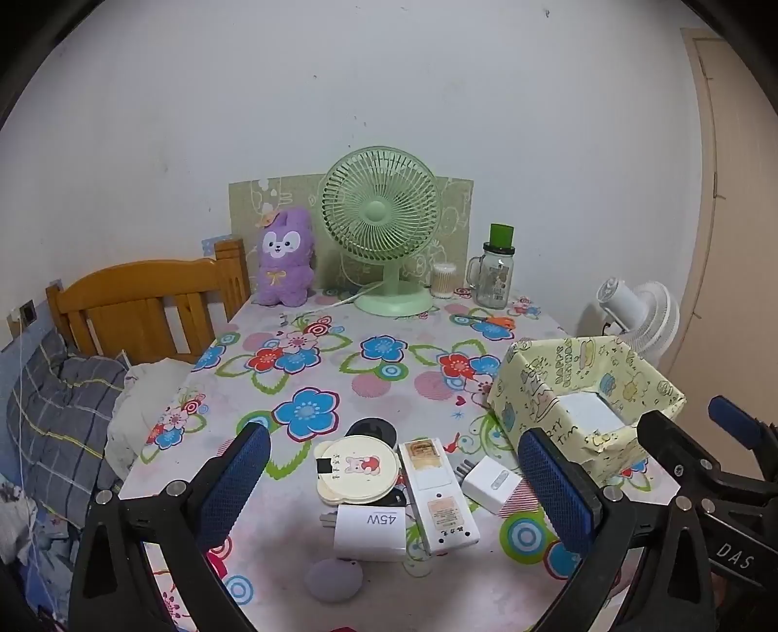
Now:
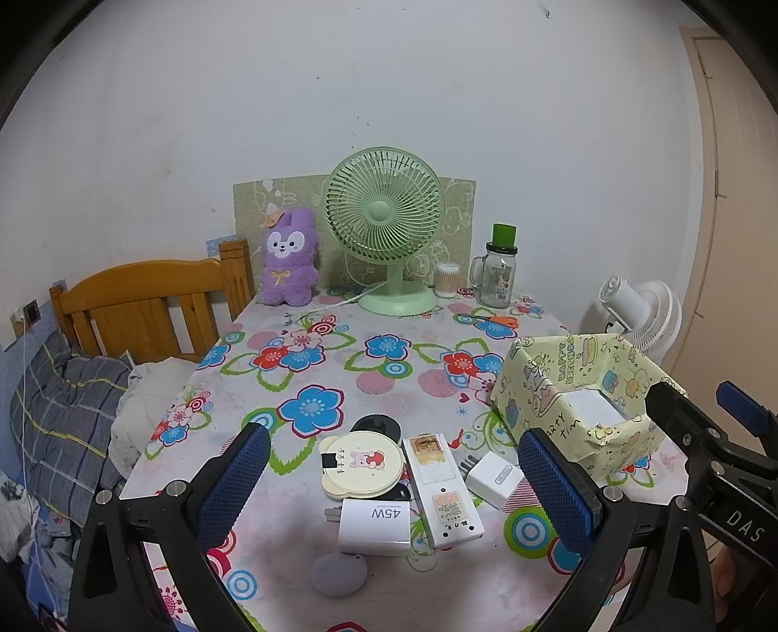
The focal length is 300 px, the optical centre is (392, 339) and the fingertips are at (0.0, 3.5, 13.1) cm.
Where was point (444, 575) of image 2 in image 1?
[439, 580]
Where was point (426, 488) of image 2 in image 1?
[422, 494]
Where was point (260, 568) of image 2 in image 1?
[256, 573]
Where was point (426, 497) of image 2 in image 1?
[422, 502]
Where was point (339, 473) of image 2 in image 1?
[334, 478]
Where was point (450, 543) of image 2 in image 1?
[445, 549]
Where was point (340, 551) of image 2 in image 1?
[335, 557]
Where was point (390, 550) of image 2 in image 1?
[385, 556]
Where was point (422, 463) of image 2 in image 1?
[418, 468]
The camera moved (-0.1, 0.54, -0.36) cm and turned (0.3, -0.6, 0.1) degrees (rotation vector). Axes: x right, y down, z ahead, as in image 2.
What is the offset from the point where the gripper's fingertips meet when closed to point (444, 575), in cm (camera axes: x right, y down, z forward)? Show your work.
Match in image 1: (439, 580)
Lens distortion: too large to triangulate
Depth ≈ 18.1 cm
Right of the camera ≈ 4.1 cm
Down from the camera ≈ 18.8 cm
From the fingertips = (right, down, depth) - fingertips = (4.1, 18.8, 18.1) - (0.0, 3.5, 13.1) = (4.1, 15.3, 5.0) cm
Would the fingertips close on that exact spot? no
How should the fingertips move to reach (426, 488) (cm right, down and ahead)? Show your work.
Match in image 1: (422, 494)
Lens distortion: too large to triangulate
Depth ≈ 24.0 cm
Right of the camera ≈ 3.0 cm
Down from the camera ≈ 13.2 cm
From the fingertips = (right, down, depth) - fingertips = (3.0, 13.2, 24.0) - (0.0, 3.5, 13.1) = (3.0, 9.7, 10.9) cm
Would the fingertips close on that exact spot? no
